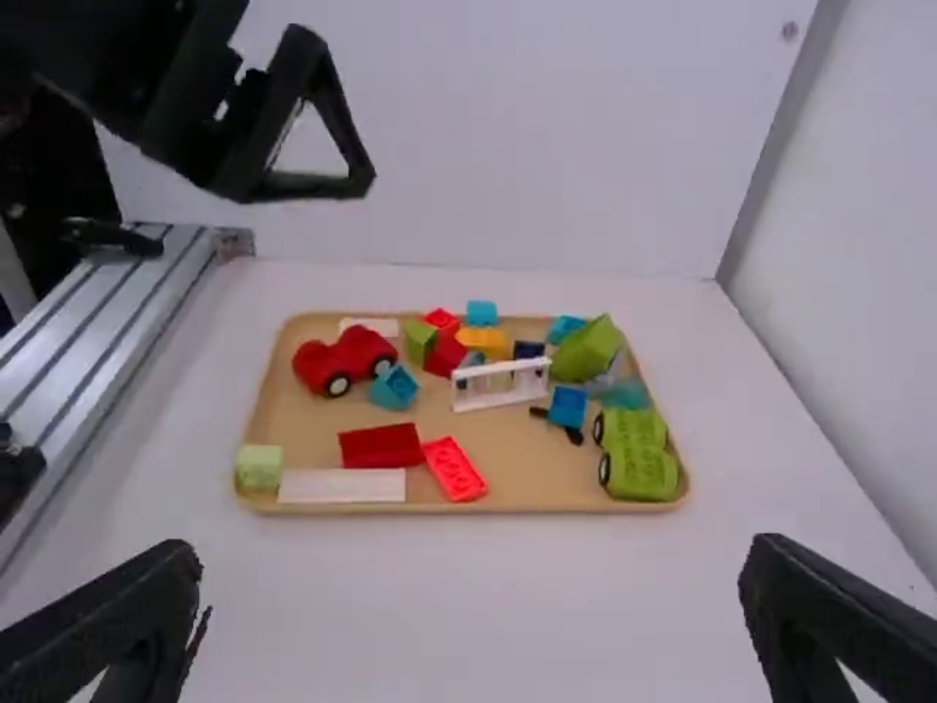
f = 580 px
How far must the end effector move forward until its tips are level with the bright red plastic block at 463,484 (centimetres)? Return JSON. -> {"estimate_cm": 30.3}
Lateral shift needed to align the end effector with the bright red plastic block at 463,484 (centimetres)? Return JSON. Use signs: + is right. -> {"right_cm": -0.8}
